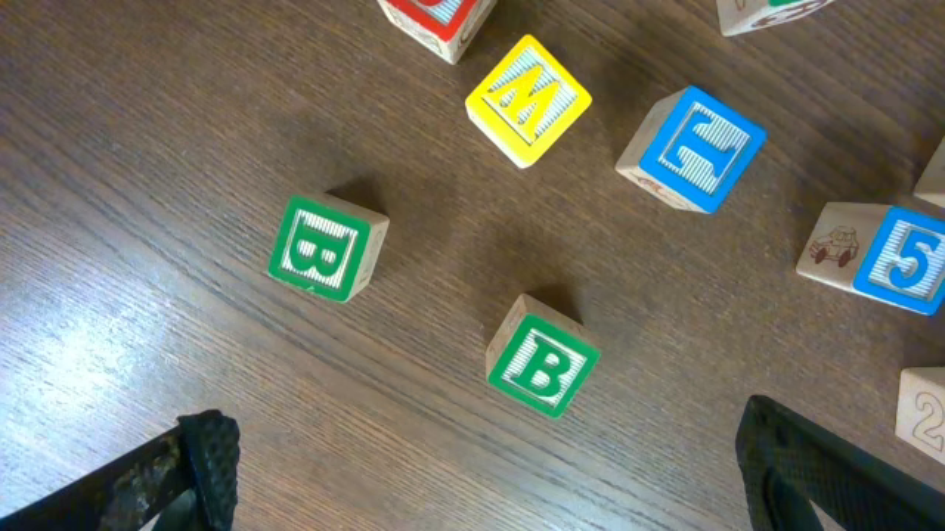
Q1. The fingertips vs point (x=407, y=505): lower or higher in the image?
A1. higher

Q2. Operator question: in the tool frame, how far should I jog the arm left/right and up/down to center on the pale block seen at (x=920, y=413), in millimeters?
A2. 176 mm to the right; 61 mm down

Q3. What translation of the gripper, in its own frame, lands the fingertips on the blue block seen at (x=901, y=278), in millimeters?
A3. 142 mm to the right; 0 mm up; 68 mm forward

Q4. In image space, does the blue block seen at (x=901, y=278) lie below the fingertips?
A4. no

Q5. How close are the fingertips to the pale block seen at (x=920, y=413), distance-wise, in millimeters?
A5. roughly 199 mm

